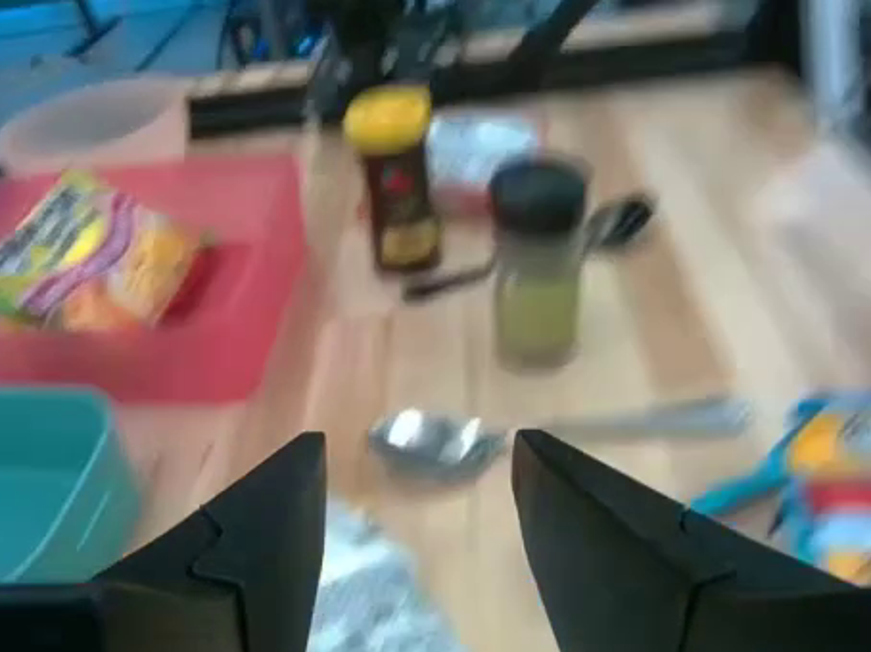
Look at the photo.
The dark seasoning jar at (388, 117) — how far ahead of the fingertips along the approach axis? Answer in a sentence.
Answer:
The forward distance from the fingertips along the gripper's pointing direction to the dark seasoning jar at (388, 117) is 273 millimetres.
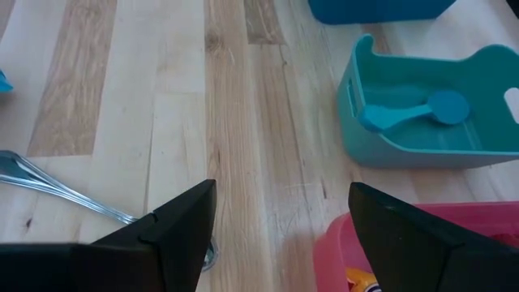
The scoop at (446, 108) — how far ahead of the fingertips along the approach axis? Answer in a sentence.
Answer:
The forward distance from the fingertips along the gripper's pointing direction to the scoop at (446, 108) is 151 millimetres.
